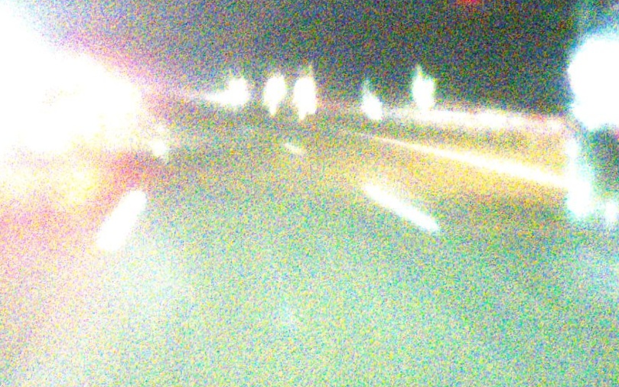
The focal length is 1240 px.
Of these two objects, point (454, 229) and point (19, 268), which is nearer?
point (19, 268)

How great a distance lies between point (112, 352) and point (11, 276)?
305 centimetres

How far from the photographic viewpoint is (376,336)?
8.00 meters

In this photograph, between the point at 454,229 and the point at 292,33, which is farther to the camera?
the point at 292,33

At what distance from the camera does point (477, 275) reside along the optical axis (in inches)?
413

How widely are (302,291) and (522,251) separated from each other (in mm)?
3350

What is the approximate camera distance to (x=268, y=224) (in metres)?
14.2

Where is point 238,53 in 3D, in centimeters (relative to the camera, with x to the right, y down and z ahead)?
(-175, -328, 3012)

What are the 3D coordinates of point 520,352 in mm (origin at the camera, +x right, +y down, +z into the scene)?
(1258, 899, 7505)

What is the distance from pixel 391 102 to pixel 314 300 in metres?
56.0

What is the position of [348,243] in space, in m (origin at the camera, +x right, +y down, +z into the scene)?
(0.39, 0.48, 12.76)

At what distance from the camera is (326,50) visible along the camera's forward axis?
3006cm

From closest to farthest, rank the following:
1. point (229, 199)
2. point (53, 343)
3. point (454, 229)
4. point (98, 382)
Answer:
point (98, 382) < point (53, 343) < point (454, 229) < point (229, 199)

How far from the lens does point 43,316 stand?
842cm

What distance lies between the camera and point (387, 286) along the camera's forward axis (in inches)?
386

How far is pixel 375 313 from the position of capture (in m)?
8.72

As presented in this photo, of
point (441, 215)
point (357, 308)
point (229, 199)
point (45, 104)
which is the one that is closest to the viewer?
point (357, 308)

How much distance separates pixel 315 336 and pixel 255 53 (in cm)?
2254

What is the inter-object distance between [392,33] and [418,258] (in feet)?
62.6

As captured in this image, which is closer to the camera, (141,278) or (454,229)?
(141,278)

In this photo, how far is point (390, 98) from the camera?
64967 millimetres

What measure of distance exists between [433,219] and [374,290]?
5695 millimetres

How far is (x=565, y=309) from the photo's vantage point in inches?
353
